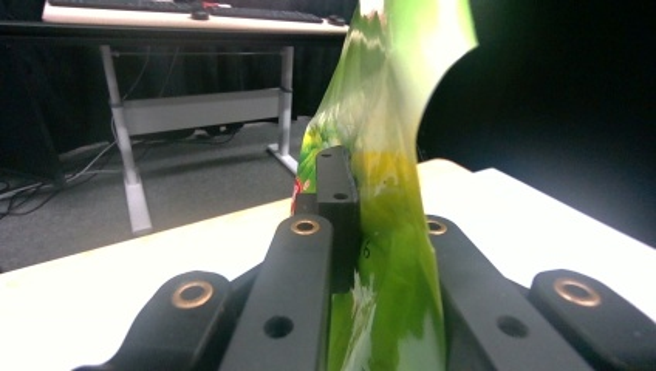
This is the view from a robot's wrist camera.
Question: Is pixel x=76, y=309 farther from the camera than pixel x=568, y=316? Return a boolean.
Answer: true

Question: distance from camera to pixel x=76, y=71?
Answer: 1.508 meters

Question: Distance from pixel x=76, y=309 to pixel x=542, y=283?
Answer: 0.293 meters

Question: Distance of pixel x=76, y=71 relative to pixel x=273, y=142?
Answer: 1.018 meters

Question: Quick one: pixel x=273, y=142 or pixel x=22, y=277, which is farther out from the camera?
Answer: pixel x=273, y=142

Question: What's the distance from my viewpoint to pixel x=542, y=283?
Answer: 0.060 meters

